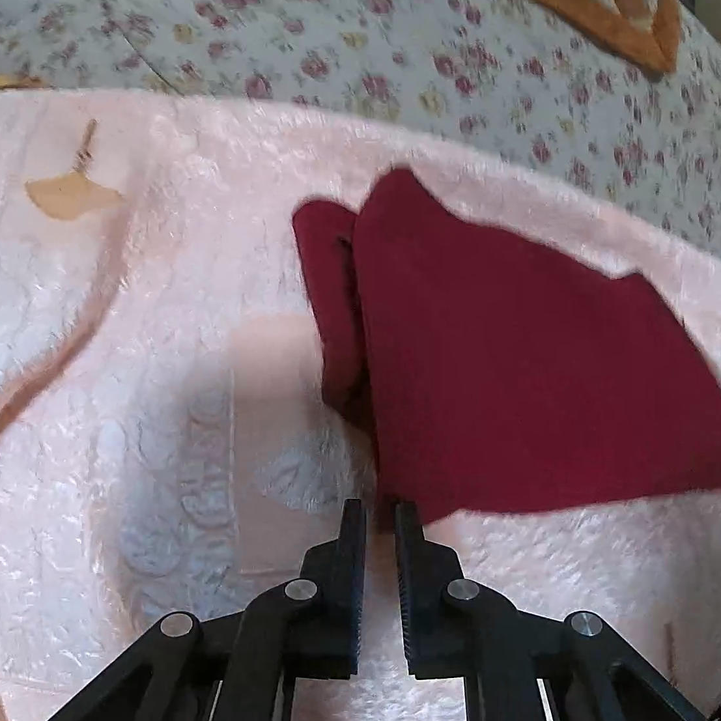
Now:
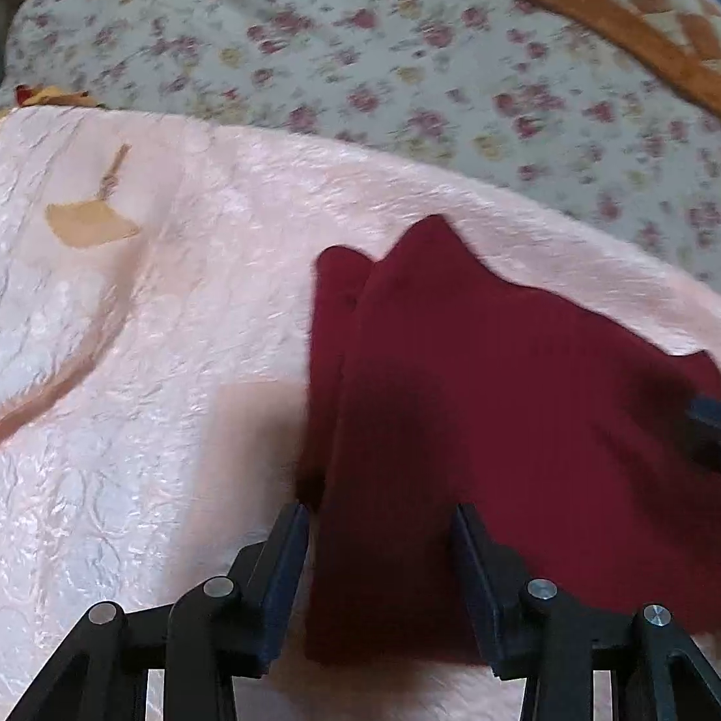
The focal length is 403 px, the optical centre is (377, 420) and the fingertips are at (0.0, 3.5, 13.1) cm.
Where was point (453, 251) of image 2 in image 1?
[419, 198]
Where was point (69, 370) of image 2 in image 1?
[78, 334]
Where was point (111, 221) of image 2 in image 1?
[92, 191]
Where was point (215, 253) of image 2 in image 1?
[193, 214]
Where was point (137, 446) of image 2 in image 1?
[166, 389]
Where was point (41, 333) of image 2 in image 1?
[44, 302]
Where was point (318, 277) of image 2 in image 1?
[302, 224]
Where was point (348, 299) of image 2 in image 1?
[332, 242]
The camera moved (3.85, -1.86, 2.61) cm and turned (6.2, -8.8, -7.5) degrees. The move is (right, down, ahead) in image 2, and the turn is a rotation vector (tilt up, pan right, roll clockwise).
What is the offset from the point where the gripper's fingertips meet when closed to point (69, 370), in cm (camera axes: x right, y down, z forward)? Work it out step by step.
In image 1: (78, 334)
Lens distortion: too large to triangulate
Depth by eye ≈ 16.8 cm
Right of the camera ≈ -16.6 cm
Down from the camera ≈ -2.6 cm
From the fingertips = (right, down, depth) − fingertips = (-16.6, -2.6, 16.8) − (0.0, 3.5, 13.1) = (-16.6, -6.1, 3.7) cm
Would the fingertips close on that exact spot? no
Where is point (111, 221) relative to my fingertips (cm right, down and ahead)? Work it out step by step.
In image 1: (92, 191)
Lens distortion: significant, but it mostly cancels in the depth
Corrected for the turn = (92, 191) rotated by (-6.2, 8.8, 7.5) degrees = (213, 235)
Parallax in x = 213 − 111 = 102 px
Pixels from centre = 213 − 377 = -164 px
Depth = (focal length × move right − pixels from centre × move ahead) ÷ parallax = (403 × 3.85 − (-164) × 2.61) ÷ 102 = (1551.55 − (-428.04)) ÷ 102 = 1979.59 ÷ 102 = 19.4 cm
Right of the camera ≈ -17.3 cm
Down from the camera ≈ -12.9 cm
From the fingertips = (right, down, depth) − fingertips = (-17.3, -12.9, 19.4) − (0.0, 3.5, 13.1) = (-17.3, -16.4, 6.3) cm
Would the fingertips close on that exact spot? no
